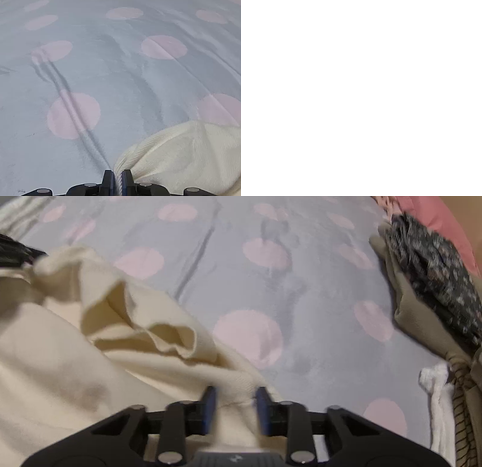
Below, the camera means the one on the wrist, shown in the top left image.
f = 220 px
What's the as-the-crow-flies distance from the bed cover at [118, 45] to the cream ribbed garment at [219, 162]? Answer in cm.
24 centimetres.

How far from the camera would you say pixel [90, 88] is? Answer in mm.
266 millimetres.

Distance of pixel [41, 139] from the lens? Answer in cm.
22 centimetres.

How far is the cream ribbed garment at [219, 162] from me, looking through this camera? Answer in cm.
15 centimetres.

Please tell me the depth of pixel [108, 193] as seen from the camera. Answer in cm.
10 centimetres.

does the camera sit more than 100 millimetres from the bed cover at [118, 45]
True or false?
True.

